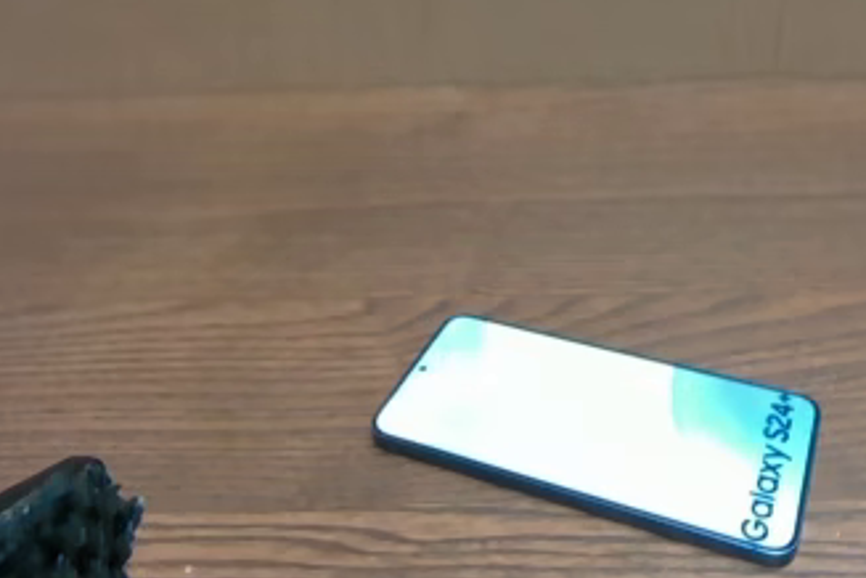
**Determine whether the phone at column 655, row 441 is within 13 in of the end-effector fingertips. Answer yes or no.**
Yes.

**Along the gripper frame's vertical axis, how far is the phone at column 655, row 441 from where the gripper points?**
Down: 5.7 in.

